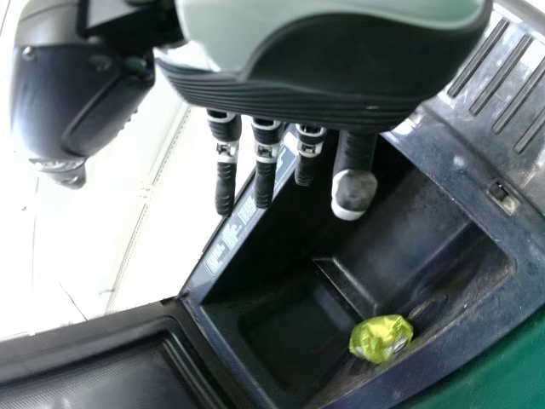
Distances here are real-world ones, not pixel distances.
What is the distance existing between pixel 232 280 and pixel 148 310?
110mm

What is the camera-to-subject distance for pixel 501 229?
0.184m

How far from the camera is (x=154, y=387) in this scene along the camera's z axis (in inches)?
11.16

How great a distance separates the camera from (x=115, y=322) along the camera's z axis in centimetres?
31.2

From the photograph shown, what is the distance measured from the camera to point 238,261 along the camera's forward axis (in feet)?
1.146

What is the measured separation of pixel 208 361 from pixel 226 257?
129 mm

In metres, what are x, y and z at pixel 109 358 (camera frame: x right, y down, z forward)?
(-0.198, 0.169, 0.279)

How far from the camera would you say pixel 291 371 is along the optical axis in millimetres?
365

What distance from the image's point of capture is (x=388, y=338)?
294 mm

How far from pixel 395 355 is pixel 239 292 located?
8.76 inches

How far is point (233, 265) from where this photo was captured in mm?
349

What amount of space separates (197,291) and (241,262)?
0.075 meters

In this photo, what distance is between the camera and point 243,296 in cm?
41.2

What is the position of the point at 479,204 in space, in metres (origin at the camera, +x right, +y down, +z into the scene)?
(0.123, 0.003, 0.192)

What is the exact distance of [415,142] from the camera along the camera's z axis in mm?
216

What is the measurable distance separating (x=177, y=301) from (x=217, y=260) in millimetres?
93

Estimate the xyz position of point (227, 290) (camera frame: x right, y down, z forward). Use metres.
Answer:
(-0.085, 0.114, 0.384)

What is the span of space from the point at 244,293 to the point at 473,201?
31.6 cm
